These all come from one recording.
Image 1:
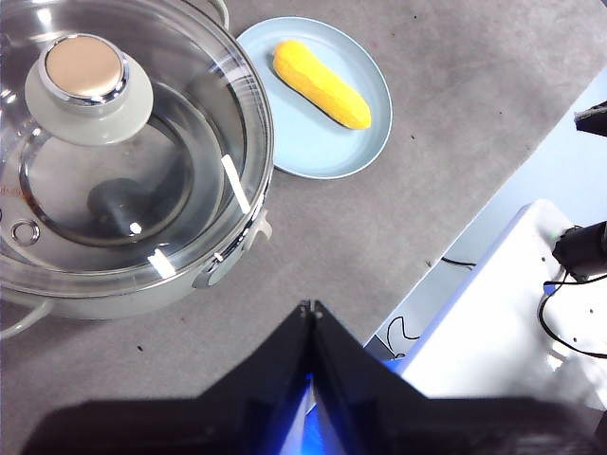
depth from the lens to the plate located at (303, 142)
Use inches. That's 19.0 in.
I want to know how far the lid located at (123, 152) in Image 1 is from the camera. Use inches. Its depth is about 14.2 in.
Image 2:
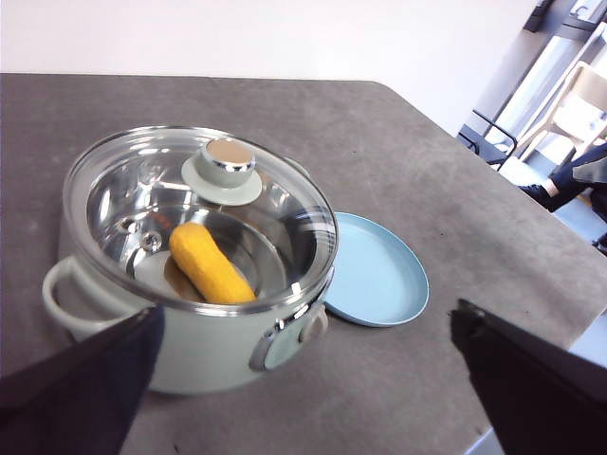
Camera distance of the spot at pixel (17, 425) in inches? That's 2.9 in.
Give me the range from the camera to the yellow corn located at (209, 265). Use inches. Roughly 16.2 in from the viewpoint.
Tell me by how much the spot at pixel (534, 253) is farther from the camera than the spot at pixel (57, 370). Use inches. Roughly 27.7 in farther from the camera.
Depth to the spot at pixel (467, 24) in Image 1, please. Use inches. 24.3 in or so.
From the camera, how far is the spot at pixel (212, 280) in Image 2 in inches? It's about 15.8 in away.
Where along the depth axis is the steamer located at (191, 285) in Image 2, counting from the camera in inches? That's 16.9 in.
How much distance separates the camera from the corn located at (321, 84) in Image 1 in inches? Estimated at 18.5 in.
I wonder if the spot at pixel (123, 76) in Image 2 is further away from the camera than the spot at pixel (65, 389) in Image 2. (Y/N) Y.
